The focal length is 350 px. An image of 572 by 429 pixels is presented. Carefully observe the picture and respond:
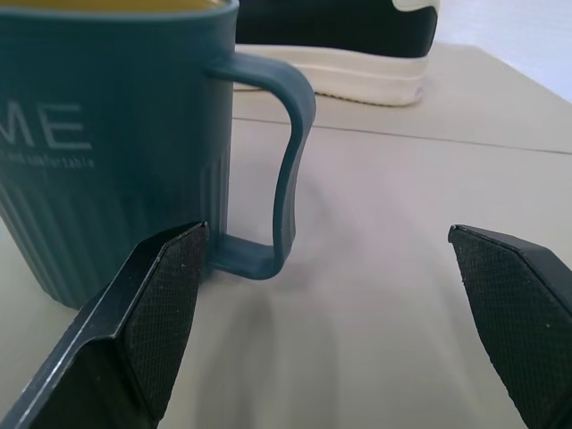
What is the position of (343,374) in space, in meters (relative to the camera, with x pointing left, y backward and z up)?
(-0.020, -0.112, -0.051)

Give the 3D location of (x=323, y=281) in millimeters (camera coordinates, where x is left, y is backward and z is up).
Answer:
(-17, -140, -27)

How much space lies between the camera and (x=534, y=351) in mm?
67

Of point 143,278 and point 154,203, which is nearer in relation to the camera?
point 143,278

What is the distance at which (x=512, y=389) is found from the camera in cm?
7.2

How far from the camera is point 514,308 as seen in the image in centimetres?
7.3

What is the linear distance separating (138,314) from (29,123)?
0.050 meters

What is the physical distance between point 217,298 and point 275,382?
37mm

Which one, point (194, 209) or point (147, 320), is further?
point (194, 209)

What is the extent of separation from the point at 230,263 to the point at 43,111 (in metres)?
0.076

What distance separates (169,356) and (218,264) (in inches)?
2.38

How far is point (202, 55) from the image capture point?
0.280 ft

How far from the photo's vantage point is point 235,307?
129 mm

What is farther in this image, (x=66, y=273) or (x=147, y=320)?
(x=66, y=273)

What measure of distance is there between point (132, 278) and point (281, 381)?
6.7 cm

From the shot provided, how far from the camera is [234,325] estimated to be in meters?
0.124

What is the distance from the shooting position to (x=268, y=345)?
12.0 cm

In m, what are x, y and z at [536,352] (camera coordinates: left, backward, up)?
(-0.049, -0.066, -0.026)

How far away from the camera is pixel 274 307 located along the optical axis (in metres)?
0.131

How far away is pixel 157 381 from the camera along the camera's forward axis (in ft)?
0.218

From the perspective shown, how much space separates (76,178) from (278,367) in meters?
0.082
